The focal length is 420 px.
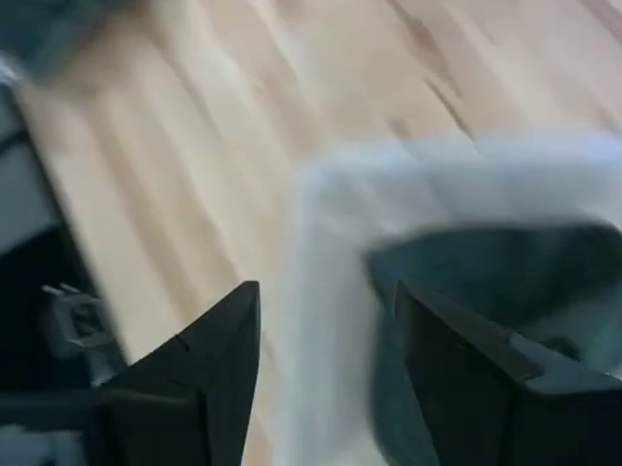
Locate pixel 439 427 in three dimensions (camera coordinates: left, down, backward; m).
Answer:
(-0.025, 0.039, -0.084)

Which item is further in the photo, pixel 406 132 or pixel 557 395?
pixel 406 132

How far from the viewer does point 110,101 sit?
428 mm

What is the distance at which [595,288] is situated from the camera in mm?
297

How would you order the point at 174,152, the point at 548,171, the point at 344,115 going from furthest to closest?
the point at 174,152 > the point at 344,115 > the point at 548,171

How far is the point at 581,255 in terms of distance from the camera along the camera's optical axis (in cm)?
30.1

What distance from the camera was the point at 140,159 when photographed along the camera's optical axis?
1.352ft

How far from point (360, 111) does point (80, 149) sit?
11.64 inches

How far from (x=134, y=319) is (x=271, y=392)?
153mm

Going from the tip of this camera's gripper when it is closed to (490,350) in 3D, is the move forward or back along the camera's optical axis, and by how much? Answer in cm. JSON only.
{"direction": "back", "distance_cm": 4.0}

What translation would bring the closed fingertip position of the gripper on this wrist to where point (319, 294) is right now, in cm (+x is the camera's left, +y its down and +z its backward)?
(0.0, 3.3, -24.2)

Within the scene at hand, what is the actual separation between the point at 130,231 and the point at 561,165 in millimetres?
377

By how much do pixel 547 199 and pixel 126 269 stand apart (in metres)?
0.371

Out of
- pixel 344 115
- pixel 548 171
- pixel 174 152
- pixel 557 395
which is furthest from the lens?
pixel 174 152

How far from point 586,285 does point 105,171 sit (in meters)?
0.433

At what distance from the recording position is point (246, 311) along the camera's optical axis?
8.6 centimetres

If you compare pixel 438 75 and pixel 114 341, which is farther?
pixel 114 341

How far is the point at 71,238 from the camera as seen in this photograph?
16.88 inches

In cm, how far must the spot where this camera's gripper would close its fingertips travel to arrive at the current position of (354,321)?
24.1

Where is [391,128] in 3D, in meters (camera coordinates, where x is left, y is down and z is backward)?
(-0.066, -0.085, -0.346)

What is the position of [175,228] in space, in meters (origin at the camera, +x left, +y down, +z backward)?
(0.129, -0.004, -0.395)

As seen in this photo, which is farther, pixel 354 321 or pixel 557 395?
pixel 354 321

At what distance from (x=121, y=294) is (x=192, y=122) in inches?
7.16

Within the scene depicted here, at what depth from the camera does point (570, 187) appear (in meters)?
0.308

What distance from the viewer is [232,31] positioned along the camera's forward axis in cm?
39.4

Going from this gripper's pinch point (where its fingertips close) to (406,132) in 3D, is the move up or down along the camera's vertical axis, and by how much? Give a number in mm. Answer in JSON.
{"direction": "up", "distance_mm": 99}

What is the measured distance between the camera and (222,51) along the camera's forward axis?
0.396m
